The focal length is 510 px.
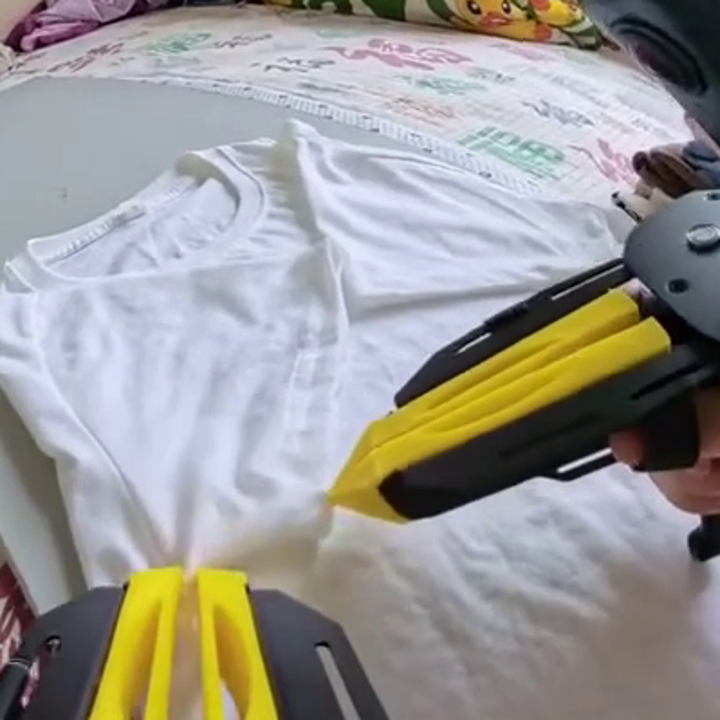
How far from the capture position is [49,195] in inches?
18.06

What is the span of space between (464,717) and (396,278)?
0.248 meters

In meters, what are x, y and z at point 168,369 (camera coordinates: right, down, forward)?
(-0.103, 0.002, 0.269)

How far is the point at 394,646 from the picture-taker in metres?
0.172

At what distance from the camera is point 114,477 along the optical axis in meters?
0.203

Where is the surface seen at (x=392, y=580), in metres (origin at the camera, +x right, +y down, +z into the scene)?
(0.016, 0.085, 0.192)

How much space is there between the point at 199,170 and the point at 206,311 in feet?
0.651

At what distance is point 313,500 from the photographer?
208mm

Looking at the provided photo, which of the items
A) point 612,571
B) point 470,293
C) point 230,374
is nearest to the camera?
point 612,571

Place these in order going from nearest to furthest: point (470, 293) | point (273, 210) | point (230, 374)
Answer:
point (230, 374) < point (470, 293) < point (273, 210)

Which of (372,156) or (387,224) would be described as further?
(372,156)

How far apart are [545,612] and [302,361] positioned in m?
0.170

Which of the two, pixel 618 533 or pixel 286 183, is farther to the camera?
pixel 286 183

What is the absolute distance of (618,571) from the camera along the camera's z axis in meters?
0.207

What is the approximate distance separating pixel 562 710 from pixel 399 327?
0.207 metres

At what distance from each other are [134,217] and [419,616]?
366 millimetres

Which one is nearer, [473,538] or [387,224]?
[473,538]

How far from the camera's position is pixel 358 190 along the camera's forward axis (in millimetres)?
414

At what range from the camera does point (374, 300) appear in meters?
0.316

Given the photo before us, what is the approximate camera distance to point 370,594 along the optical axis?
18.7 centimetres

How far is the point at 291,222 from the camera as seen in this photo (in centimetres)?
38.0

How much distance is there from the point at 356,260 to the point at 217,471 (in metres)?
0.182

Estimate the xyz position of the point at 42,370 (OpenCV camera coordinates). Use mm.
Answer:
(-174, -5, 252)
